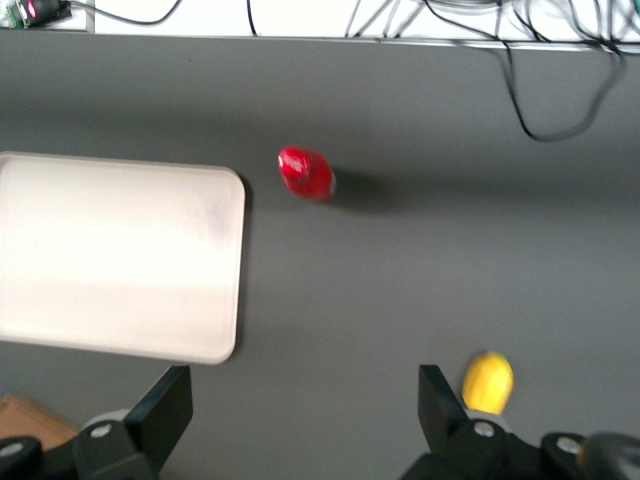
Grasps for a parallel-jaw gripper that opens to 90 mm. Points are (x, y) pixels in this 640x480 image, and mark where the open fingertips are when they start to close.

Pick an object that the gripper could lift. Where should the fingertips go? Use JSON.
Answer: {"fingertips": [[299, 141], [304, 198]]}

